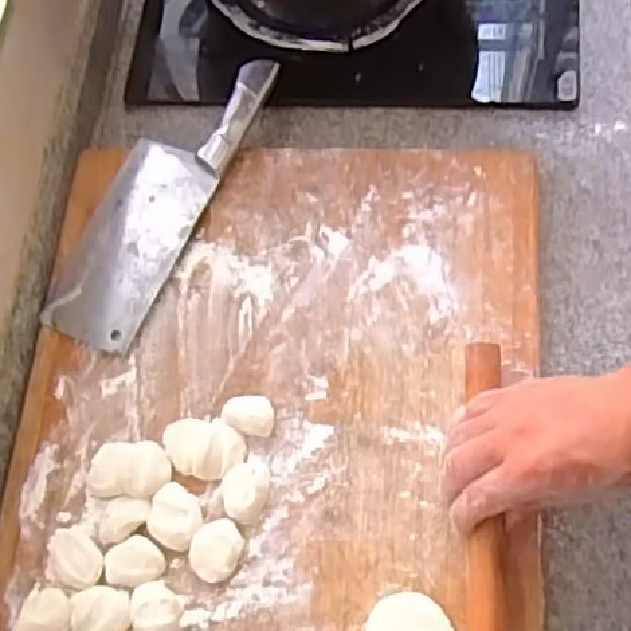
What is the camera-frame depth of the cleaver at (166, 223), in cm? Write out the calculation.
Edge pixels: (254, 61), (96, 352)
Real size across the line of sight ≈ 28.0 cm
Size in pixels = √((254 - 96)² + (352 - 61)²) = 331 px
Focal length ≈ 770 px
Depth = focal length · real size / size in pixels = 770 · 28.0 / 331 = 65.1 cm
